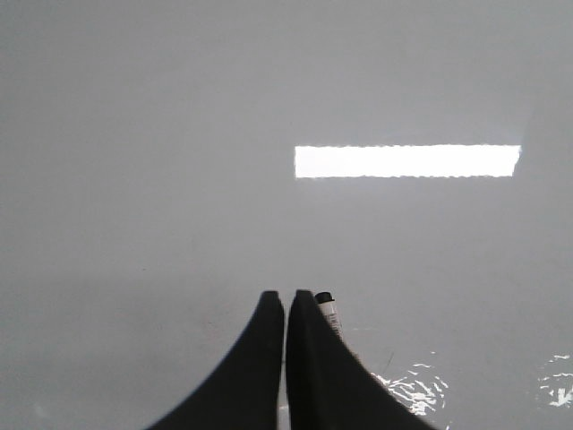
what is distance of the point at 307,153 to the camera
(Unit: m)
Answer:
about 0.391 metres
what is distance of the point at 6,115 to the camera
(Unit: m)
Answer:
about 0.382 metres
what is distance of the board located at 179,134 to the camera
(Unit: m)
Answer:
about 0.388 metres
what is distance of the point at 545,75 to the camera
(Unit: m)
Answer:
about 0.429 metres
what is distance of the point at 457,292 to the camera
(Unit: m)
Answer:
about 0.359 metres
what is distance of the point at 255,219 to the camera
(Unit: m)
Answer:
about 0.368 metres
